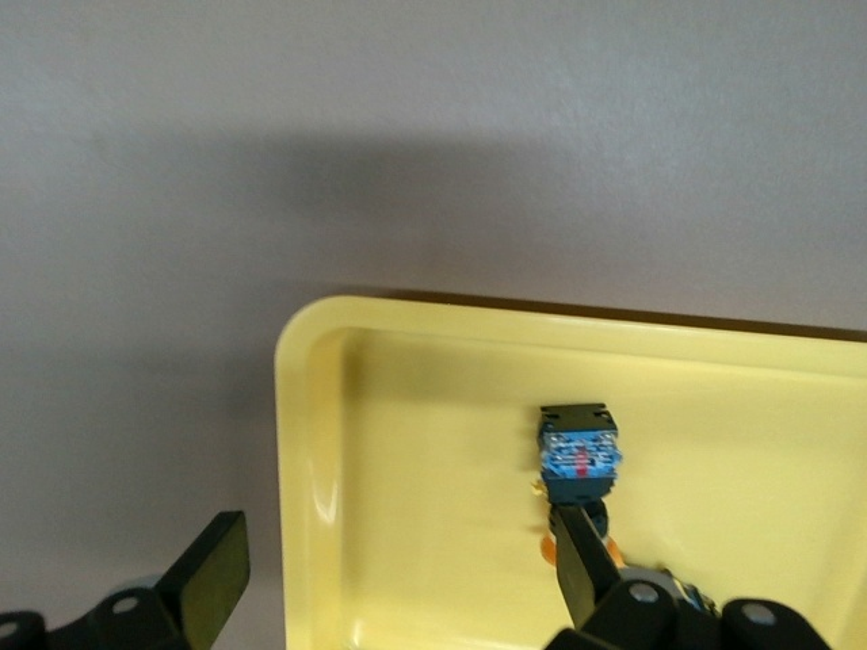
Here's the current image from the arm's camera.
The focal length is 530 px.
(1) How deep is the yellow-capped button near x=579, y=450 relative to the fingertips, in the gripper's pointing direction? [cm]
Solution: approximately 7.9 cm
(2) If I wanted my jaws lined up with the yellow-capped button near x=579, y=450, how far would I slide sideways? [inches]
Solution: right by 3.1 in
